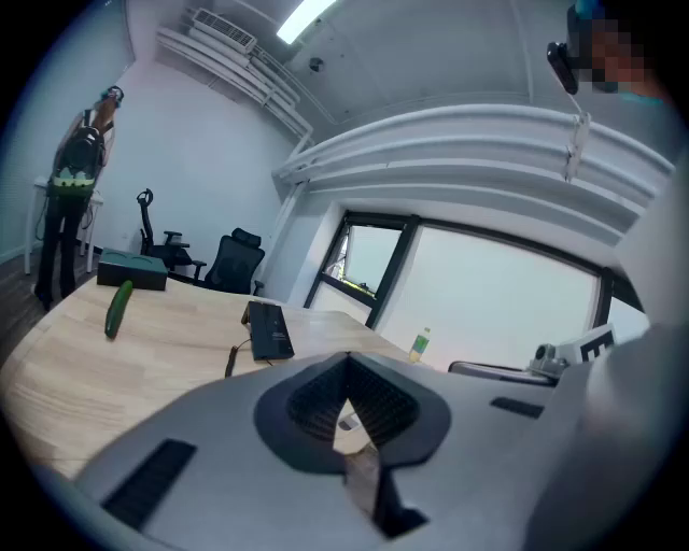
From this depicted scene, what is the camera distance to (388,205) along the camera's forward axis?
4.641ft

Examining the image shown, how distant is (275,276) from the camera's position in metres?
2.15

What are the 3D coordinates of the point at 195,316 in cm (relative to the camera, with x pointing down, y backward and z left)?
(12.8, -38.1, 44.9)

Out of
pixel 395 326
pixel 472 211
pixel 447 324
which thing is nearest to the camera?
pixel 472 211

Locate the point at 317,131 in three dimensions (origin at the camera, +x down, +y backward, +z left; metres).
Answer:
(-2.251, -2.055, 0.433)

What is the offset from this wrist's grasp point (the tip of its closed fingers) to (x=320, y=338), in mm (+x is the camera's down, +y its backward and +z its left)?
(219, -551, 111)

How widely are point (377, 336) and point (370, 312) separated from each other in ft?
1.29

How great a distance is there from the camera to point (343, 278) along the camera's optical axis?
2151 millimetres

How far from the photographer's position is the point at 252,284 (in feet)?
6.82

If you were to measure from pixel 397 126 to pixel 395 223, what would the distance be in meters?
0.86

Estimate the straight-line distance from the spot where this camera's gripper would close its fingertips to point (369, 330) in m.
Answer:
1.01

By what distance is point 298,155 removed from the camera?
152.0 centimetres

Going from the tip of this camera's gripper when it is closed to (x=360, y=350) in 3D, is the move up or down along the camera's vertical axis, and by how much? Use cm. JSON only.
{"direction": "down", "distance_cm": 28.5}

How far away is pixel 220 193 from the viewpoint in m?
1.73

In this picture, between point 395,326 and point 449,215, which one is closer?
point 449,215

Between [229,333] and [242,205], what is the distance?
2266 mm

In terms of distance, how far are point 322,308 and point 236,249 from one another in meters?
1.18

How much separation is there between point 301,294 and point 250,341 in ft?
4.88

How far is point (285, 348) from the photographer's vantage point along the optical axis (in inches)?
16.79

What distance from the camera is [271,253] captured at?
7.065 ft

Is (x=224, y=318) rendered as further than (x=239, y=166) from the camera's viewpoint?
No

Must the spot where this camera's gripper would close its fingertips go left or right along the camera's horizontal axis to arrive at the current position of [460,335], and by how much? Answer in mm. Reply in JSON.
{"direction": "right", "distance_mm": 829}

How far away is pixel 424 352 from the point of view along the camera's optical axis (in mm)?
1121

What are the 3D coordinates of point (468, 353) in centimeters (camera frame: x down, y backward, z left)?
(55.9, -92.0, -87.8)

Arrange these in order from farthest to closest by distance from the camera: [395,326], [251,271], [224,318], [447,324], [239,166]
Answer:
[239,166], [251,271], [395,326], [447,324], [224,318]

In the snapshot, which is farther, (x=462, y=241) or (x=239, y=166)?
(x=239, y=166)

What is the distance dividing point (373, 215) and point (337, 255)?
0.66 meters
